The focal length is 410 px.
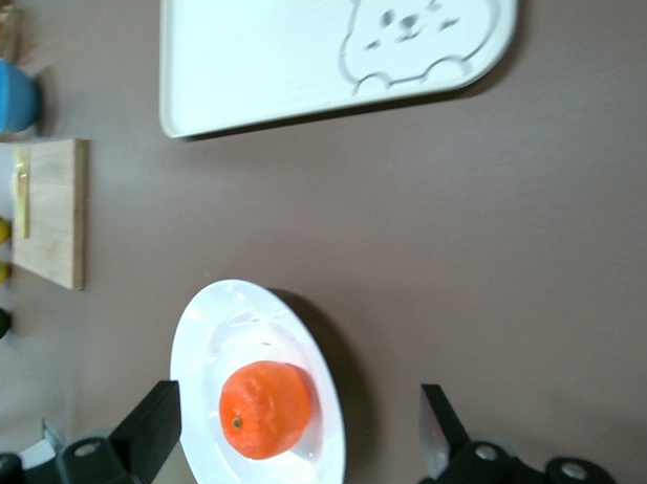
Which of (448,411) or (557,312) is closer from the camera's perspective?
(448,411)

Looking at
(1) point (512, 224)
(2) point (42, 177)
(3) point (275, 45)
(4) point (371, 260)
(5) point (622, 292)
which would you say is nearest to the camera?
(5) point (622, 292)

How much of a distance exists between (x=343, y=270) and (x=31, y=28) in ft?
2.887

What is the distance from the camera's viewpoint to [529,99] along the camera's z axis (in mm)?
232

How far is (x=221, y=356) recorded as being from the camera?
0.398 m

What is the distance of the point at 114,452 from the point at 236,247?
30.0 cm

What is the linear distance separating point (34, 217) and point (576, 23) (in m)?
0.869

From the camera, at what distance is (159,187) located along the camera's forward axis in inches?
19.55

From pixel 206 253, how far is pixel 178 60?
0.224m

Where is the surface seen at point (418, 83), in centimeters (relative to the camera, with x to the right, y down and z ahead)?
(6.4, -10.7, 27.2)

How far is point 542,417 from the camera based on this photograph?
0.228 metres

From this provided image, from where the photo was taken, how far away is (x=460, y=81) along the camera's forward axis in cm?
24.9

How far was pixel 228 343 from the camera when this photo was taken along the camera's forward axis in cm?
39.3

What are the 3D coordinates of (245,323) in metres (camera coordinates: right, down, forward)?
(-0.071, 0.075, 0.374)

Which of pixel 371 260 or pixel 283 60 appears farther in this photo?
pixel 283 60

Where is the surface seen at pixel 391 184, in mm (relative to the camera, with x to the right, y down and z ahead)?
(49, -41, 291)

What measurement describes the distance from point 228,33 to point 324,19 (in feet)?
0.423

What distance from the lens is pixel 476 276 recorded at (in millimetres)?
253

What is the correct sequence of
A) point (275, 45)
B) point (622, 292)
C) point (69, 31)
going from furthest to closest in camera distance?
point (69, 31)
point (275, 45)
point (622, 292)

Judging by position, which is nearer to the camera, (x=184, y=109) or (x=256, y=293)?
(x=256, y=293)

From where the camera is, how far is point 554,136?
224 millimetres

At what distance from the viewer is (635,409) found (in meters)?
0.201

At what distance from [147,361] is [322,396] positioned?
0.315m
